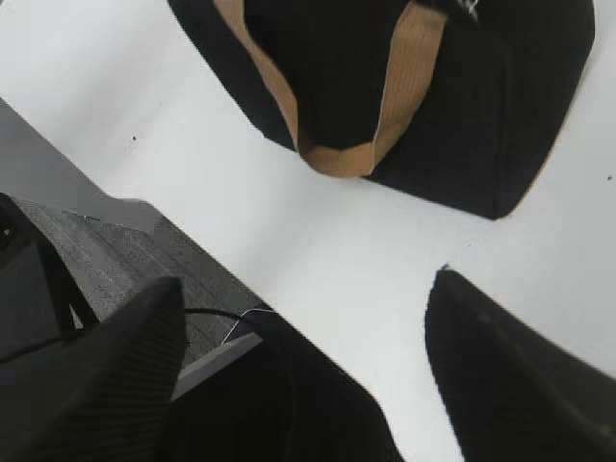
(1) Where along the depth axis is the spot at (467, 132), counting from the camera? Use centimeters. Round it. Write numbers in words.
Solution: Twenty-eight centimetres
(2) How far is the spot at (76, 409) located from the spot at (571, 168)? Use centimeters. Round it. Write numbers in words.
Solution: Thirty-eight centimetres
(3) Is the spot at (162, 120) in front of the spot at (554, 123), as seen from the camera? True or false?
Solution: False
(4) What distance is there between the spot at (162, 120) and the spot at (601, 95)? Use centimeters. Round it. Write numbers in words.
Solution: Forty-two centimetres
